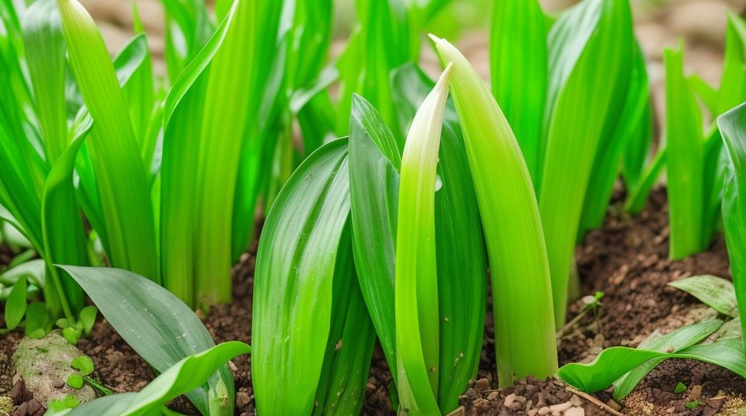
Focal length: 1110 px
Prompt: the stone near 48,368 broader than 5 centimetres
[1] No
[2] Yes
Response: 1

Prompt: How wide is the dark green leaf near 711,292, for grasping purposes?
Response: 1.8 centimetres

Prompt: Compare the depth of the dark green leaf near 711,292 and the broad green leaf near 507,229; which is closer to the camera?
[1] the dark green leaf
[2] the broad green leaf
Response: 2

Prompt: length the broad green leaf near 507,229 please
[1] 17.7 centimetres
[2] 8.1 centimetres
Response: 1

Prompt: how far away is the stone near 48,368 from the camera in this shot
[1] 185.2 centimetres
[2] 105.6 centimetres
[3] 324.6 centimetres
[4] 60.3 centimetres
Response: 4

Prompt: How far does the dark green leaf near 711,292 sit from the broad green leaf near 507,229?
[1] 16.5 centimetres
[2] 9.2 centimetres
Response: 1

